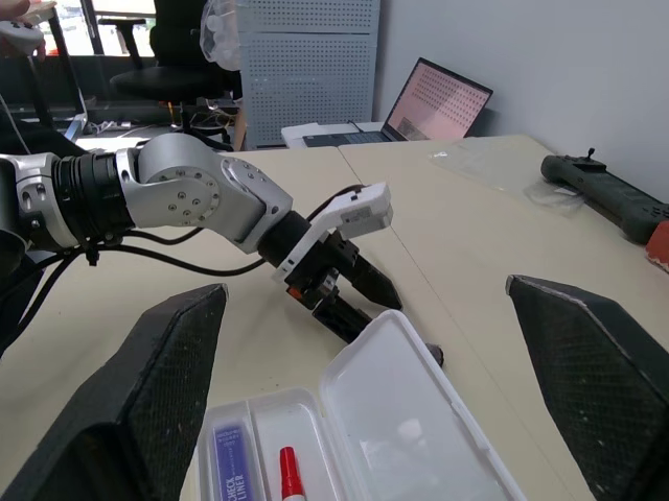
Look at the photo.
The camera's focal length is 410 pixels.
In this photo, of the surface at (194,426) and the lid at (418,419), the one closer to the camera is the surface at (194,426).
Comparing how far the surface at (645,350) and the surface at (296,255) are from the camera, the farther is the surface at (296,255).
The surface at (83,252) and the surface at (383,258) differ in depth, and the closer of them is the surface at (83,252).
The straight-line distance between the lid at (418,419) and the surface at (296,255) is 14 centimeters.
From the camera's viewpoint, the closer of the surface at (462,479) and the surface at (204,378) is the surface at (204,378).
